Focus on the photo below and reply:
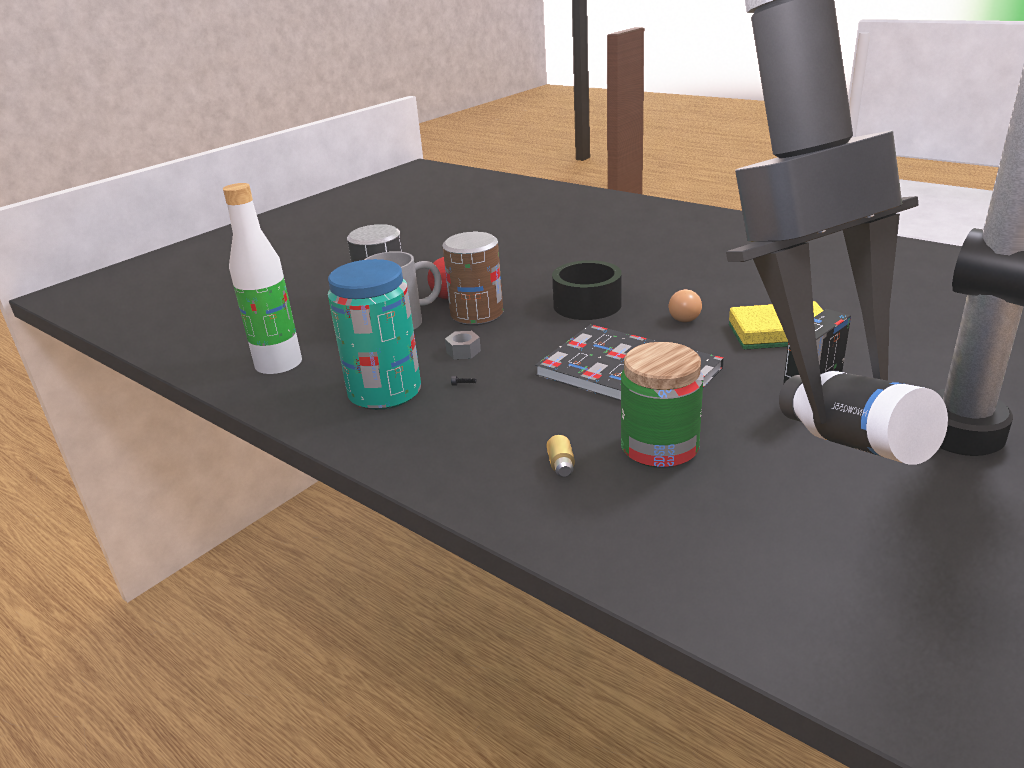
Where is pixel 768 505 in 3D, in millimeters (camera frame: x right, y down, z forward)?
(234, 111, 739)

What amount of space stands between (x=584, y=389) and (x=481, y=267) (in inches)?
9.31

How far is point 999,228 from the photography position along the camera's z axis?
0.69 meters

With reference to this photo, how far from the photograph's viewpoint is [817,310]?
1.02m

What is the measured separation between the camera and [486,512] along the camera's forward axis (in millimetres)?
757

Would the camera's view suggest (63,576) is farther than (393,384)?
Yes

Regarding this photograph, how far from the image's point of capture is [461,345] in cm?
101.3

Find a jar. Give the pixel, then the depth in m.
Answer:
(374, 333), 0.875 m

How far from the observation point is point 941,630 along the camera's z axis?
0.60 m

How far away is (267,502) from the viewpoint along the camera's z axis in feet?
6.01

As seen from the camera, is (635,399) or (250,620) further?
(250,620)

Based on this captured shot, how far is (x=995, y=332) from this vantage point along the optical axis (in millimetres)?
730

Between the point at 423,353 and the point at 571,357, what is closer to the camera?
the point at 571,357

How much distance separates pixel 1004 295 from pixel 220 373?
0.87 m

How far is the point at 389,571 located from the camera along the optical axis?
1.65m

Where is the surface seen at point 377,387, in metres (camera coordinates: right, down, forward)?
(-0.151, 0.004, 0.908)

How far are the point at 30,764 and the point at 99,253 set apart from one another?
84.7cm

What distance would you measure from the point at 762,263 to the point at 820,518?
0.35 meters
